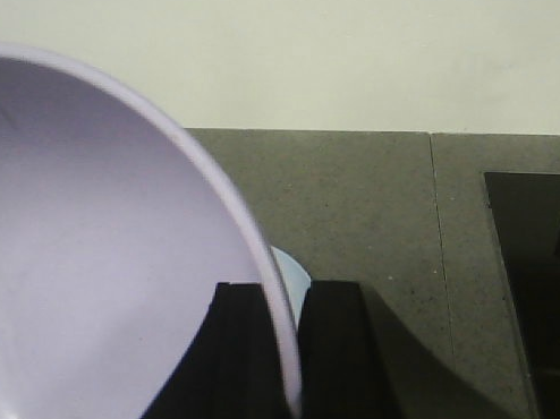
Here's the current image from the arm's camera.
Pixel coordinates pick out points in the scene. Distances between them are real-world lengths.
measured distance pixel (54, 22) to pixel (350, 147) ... 45.7 centimetres.
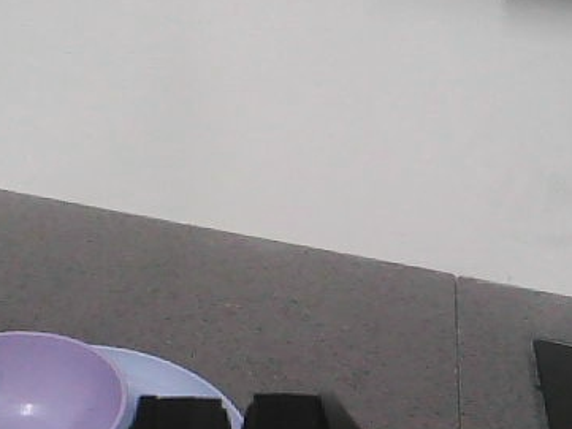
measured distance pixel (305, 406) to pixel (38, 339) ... 39.8 centimetres.
